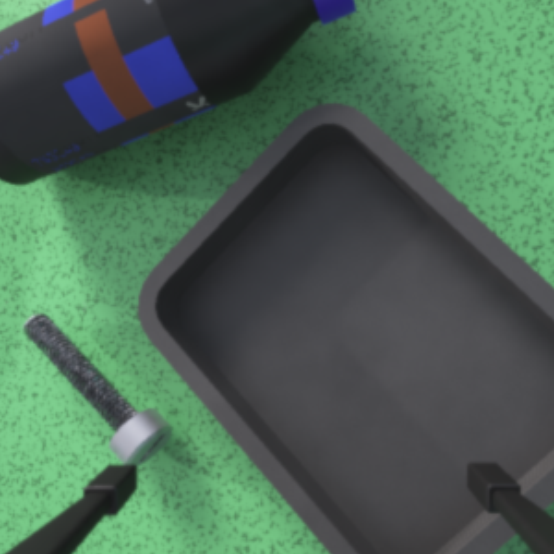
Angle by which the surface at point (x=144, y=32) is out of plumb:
64°
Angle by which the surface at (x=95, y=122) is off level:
70°
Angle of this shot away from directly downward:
20°
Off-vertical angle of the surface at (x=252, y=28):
32°
